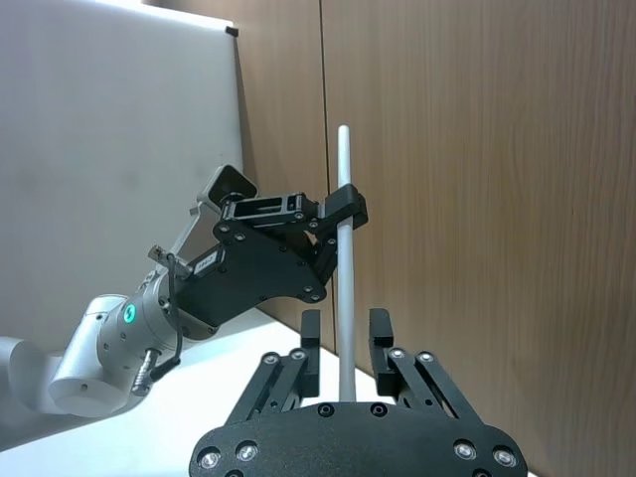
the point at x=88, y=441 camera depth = 20.3 in
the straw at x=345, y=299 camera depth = 7.2 in
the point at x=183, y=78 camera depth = 33.7 in
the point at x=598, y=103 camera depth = 12.7 in
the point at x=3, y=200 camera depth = 27.4 in
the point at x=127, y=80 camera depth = 31.1 in
